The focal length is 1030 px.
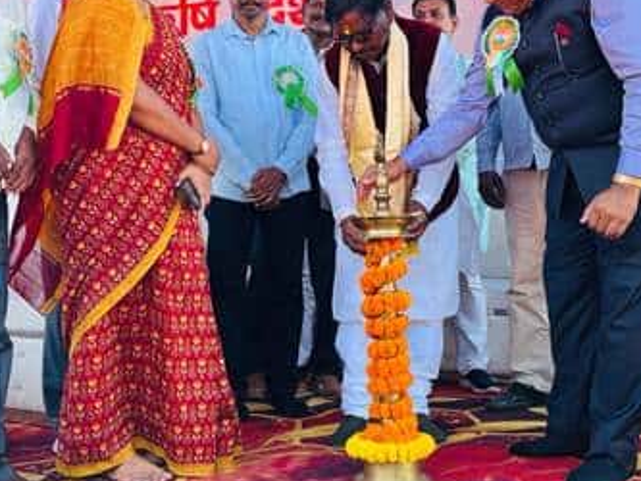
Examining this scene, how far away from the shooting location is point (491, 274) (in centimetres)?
434

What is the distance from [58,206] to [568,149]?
130 cm

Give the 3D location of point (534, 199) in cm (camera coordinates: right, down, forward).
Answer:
(72, -14, 349)

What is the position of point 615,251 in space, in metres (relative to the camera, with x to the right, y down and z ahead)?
(0.71, 0.03, 2.48)

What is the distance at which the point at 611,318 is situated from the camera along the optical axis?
2.48 meters

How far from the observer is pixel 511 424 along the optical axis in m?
3.23

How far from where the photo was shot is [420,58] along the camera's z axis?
9.71ft

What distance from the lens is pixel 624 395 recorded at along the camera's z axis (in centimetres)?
247

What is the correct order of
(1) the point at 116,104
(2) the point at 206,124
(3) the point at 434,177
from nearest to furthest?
(1) the point at 116,104
(3) the point at 434,177
(2) the point at 206,124

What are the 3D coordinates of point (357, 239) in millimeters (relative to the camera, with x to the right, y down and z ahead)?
(96, -3, 2713)

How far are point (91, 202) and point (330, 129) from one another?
761 millimetres

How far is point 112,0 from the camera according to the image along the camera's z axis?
8.17 ft

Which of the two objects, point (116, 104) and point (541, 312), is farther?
point (541, 312)

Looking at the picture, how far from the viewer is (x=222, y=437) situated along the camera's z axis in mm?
2713

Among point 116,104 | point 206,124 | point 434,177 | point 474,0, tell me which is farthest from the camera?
point 474,0

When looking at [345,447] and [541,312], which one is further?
[541,312]

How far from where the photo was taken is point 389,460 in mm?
2476

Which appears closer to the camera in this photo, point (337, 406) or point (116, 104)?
point (116, 104)

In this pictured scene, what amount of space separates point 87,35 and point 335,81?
0.80m

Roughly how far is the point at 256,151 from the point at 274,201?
0.19 metres

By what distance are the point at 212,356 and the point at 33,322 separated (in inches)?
43.4

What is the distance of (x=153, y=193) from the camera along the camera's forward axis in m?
2.62

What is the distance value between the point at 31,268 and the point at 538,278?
5.65 feet
